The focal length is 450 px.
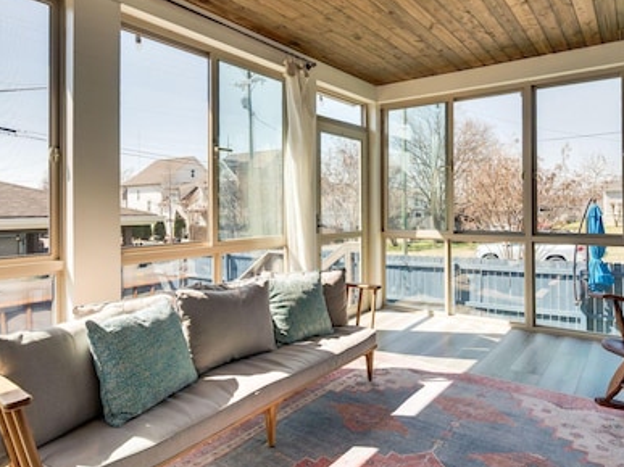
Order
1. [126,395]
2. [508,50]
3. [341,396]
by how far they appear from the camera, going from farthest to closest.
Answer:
[508,50], [341,396], [126,395]

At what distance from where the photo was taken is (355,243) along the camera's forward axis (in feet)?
16.1

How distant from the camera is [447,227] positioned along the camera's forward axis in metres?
4.64

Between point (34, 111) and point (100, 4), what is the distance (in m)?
0.72

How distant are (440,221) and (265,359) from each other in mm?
2831

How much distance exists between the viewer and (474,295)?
4.57m

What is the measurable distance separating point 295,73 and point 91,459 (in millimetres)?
3052

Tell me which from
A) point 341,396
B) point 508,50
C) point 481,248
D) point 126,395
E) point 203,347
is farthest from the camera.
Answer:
point 481,248

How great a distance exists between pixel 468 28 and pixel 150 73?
7.73ft

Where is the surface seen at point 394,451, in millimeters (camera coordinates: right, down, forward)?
(420, 1065, 2240)

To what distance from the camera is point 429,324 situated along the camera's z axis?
14.5 feet

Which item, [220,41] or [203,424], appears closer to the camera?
[203,424]

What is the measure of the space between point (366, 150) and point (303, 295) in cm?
255

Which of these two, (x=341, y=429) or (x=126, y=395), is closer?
(x=126, y=395)

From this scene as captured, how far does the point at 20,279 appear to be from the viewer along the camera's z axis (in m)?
2.64

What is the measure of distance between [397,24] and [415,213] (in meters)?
2.14

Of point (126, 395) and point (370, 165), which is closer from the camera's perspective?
point (126, 395)

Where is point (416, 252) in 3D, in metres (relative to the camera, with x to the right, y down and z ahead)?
(1.19, 0.20, 4.91)

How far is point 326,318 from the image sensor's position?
9.80ft

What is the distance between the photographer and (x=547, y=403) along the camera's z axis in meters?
2.60

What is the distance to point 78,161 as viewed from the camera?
2693 mm

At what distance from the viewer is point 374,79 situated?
15.8ft

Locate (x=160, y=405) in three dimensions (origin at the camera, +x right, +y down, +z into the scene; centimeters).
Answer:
(-61, 72, 208)
